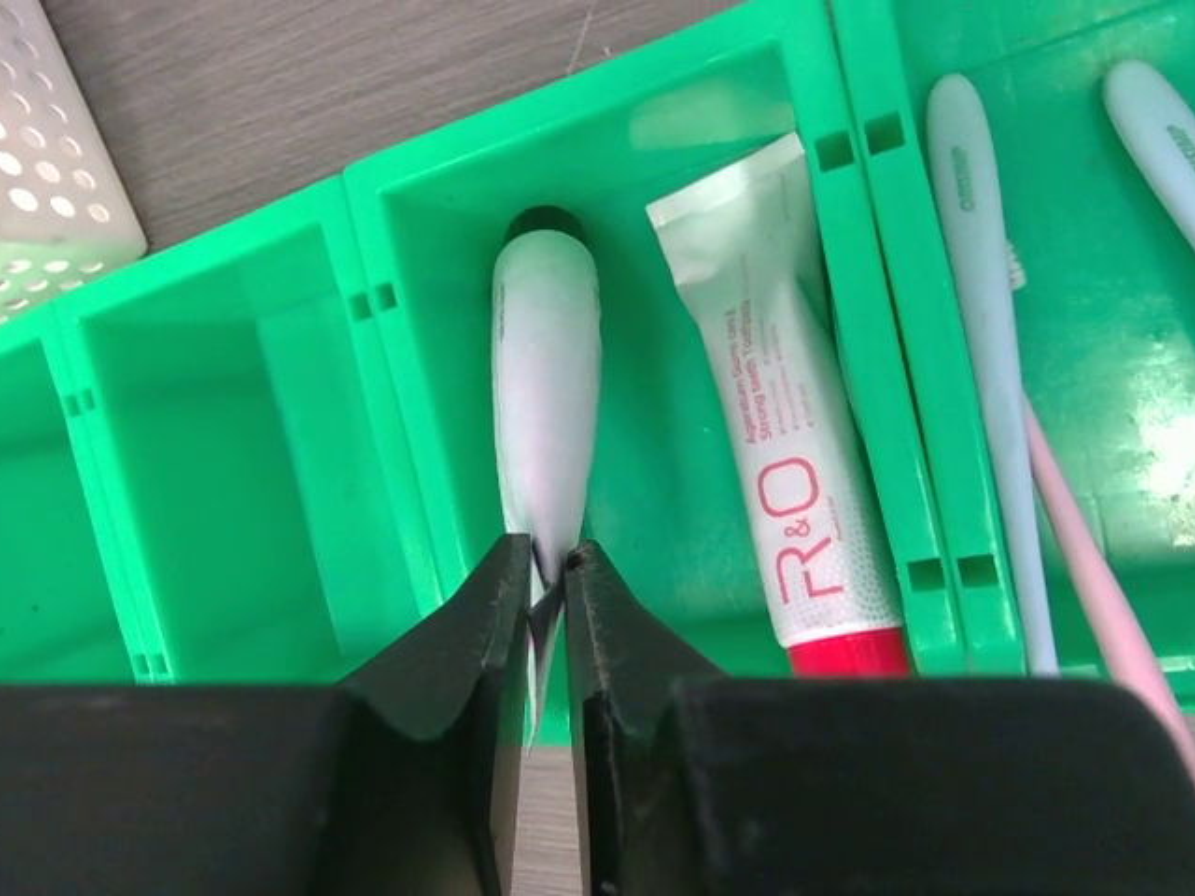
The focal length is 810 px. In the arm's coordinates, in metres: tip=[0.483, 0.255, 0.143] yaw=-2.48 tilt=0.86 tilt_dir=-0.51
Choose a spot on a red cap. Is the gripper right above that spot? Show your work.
Red cap: at (850, 654)
Where the gripper would land: (701, 479)
Offset right in the image: about 0.051 m
Offset up in the image: about -0.031 m
Image right, in the arm's axes = (cos(yaw), sin(yaw)) = (cos(-2.48), sin(-2.48)) = (-0.789, -0.614)
Image up, in the arm's axes = (-sin(yaw), cos(yaw)) = (0.614, -0.789)
Move = offset right * image right + offset up * image up = 0.051 * (-0.789, -0.614) + (-0.031) * (0.614, -0.789) = (-0.059, -0.007) m
Target = tip + move = (0.483, 0.255) + (-0.059, -0.007) = (0.424, 0.248) m
Distance to move = sqrt((-0.059)^2 + (-0.007)^2) = 0.059 m
Lined up (within 0.02 m)? 0.059 >= 0.02, so no
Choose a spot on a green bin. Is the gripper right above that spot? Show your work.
Green bin: at (245, 374)
Where the gripper would land: (701, 479)
Offset right in the image: about -0.175 m
Offset up in the image: about 0.034 m
Image right, in the arm's axes = (cos(yaw), sin(yaw)) = (cos(-2.48), sin(-2.48)) = (-0.789, -0.614)
Image up, in the arm's axes = (-sin(yaw), cos(yaw)) = (0.614, -0.789)
Move = offset right * image right + offset up * image up = -0.175 * (-0.789, -0.614) + 0.034 * (0.614, -0.789) = (0.159, 0.081) m
Target = tip + move = (0.483, 0.255) + (0.159, 0.081) = (0.642, 0.336) m
Distance to move = sqrt(0.159^2 + 0.081^2) = 0.178 m
Lined up (within 0.02 m)? 0.178 >= 0.02, so no
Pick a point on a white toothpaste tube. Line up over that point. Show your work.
White toothpaste tube: at (548, 357)
Where the gripper would land: (701, 479)
Offset right in the image: about -0.007 m
Offset up in the image: about 0.037 m
Image right, in the arm's axes = (cos(yaw), sin(yaw)) = (cos(-2.48), sin(-2.48)) = (-0.789, -0.614)
Image up, in the arm's axes = (-sin(yaw), cos(yaw)) = (0.614, -0.789)
Move = offset right * image right + offset up * image up = -0.007 * (-0.789, -0.614) + 0.037 * (0.614, -0.789) = (0.028, -0.025) m
Target = tip + move = (0.483, 0.255) + (0.028, -0.025) = (0.511, 0.230) m
Distance to move = sqrt(0.028^2 + (-0.025)^2) = 0.038 m
Lined up to begin with (within 0.02 m)? 0.038 >= 0.02, so no
